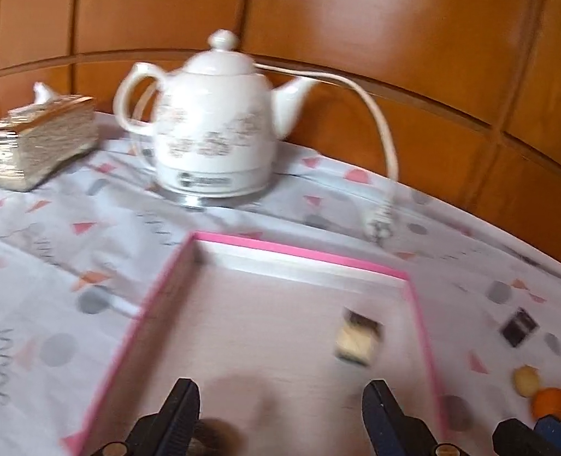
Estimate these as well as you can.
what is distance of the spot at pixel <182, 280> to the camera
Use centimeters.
The camera is 25.3 cm from the spot at pixel <182, 280>.

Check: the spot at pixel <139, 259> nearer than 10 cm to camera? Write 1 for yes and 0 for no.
0

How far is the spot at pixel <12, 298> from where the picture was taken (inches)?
It's 8.4 in away.

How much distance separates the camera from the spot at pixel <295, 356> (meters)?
About 0.211 m.

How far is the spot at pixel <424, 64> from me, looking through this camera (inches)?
15.0 in, roughly.

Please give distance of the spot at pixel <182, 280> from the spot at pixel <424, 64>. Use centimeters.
39.4 cm or so.

